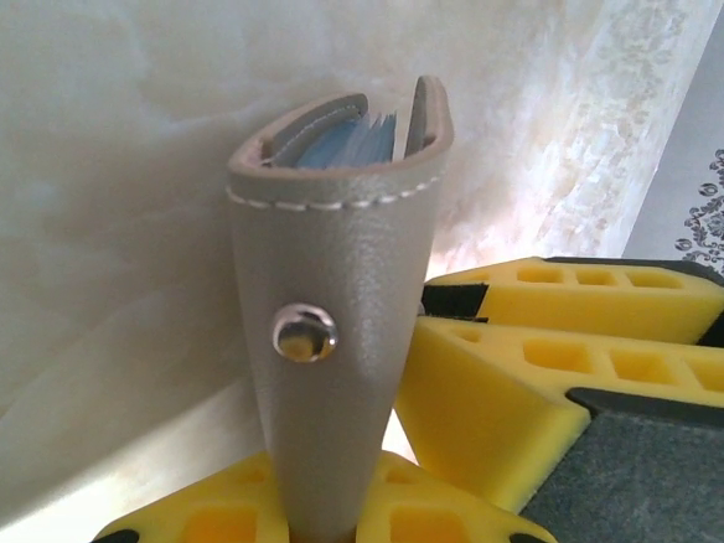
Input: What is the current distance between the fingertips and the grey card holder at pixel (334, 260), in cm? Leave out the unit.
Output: 5.9
